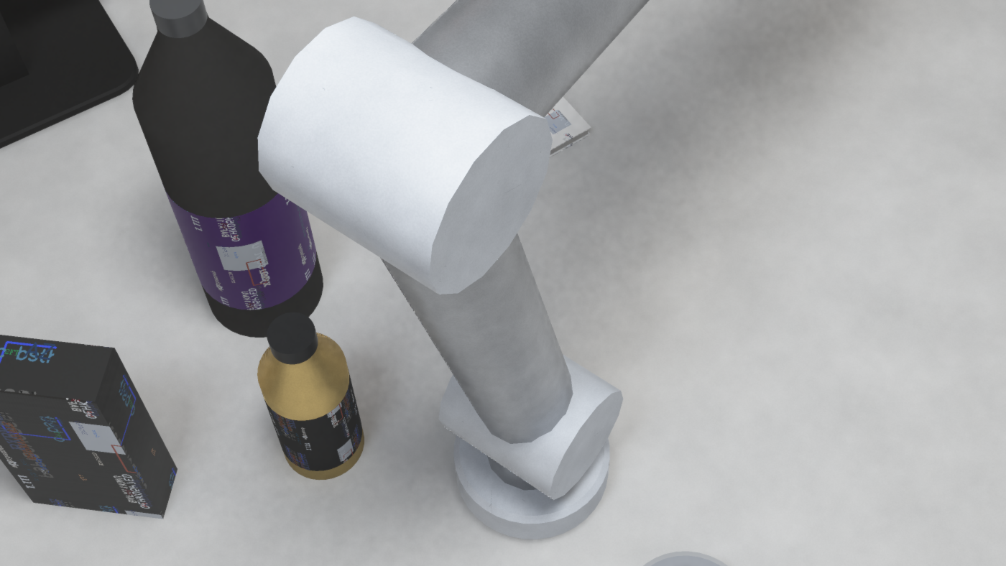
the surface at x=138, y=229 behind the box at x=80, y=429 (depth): 9.5 inches
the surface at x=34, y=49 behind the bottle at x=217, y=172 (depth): 12.5 inches
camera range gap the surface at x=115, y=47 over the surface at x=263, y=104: 12.9 inches
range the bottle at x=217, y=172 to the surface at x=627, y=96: 16.2 inches
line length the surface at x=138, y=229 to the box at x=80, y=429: 10.9 inches
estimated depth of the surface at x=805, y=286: 41.6 inches
